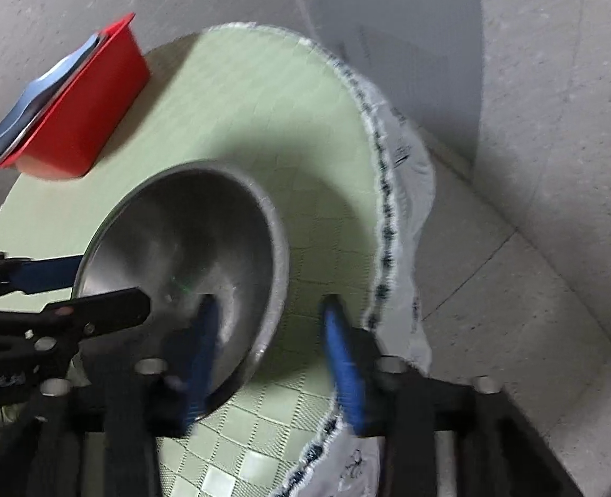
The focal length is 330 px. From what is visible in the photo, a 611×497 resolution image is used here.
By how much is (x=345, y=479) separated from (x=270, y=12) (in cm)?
136.4

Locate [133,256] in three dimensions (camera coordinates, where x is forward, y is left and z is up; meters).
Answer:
(0.154, 0.089, -0.006)

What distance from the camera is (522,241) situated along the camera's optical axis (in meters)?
0.93

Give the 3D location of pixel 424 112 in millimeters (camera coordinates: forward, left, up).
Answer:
(1053, -440, 475)

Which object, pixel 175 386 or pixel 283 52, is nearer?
pixel 175 386

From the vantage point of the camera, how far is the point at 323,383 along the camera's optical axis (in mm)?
125

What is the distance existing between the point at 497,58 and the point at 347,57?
844 millimetres

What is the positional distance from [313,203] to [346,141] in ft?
0.13

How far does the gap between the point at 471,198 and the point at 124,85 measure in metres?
1.11

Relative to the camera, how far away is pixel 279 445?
119mm

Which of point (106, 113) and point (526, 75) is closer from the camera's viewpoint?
point (106, 113)

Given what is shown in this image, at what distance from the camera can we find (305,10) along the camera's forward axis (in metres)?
1.08

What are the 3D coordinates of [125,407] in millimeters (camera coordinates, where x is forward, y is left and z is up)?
(60, 39, -37)

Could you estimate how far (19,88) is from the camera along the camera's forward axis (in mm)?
698

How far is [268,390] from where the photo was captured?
0.13 metres

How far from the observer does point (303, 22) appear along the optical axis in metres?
1.13

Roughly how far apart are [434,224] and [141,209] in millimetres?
1059

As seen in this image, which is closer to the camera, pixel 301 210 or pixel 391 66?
pixel 301 210

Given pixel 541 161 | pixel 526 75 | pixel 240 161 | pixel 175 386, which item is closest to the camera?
pixel 175 386

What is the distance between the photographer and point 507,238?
95.7 centimetres

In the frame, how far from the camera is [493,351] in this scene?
32.64 inches

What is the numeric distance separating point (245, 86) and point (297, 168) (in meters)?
0.10

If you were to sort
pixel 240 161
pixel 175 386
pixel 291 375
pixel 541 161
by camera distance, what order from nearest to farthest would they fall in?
pixel 175 386 → pixel 291 375 → pixel 240 161 → pixel 541 161
